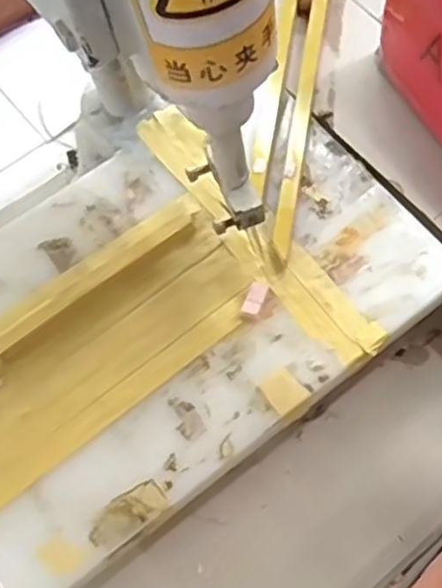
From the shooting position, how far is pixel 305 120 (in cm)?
43.2

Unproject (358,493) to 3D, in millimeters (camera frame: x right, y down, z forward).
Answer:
(82, 121, 392)

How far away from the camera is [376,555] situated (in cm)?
37.7

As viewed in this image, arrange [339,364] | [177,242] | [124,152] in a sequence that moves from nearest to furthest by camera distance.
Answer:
[339,364] → [177,242] → [124,152]

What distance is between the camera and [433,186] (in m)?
0.41

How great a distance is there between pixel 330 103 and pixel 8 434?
27.5 cm

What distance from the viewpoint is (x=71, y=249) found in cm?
42.0

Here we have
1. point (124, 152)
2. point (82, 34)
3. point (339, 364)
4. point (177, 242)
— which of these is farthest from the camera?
point (124, 152)

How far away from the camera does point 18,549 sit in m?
0.35

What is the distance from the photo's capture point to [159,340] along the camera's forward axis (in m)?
0.39

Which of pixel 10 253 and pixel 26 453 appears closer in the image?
pixel 26 453

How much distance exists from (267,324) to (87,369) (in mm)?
102

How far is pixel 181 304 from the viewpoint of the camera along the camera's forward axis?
39.3cm

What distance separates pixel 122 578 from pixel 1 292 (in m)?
0.18

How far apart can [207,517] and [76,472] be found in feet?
0.28

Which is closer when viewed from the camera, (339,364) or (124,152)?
(339,364)

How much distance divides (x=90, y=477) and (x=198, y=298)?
0.372 ft

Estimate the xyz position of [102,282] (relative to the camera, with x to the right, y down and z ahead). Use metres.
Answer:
(-0.065, -0.005, 0.393)

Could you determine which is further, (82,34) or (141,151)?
(141,151)

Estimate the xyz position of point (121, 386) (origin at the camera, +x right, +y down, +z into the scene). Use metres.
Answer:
(-0.053, 0.052, 0.379)

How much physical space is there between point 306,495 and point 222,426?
79 millimetres

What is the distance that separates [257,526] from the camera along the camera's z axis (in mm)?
393

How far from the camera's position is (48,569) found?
341 mm
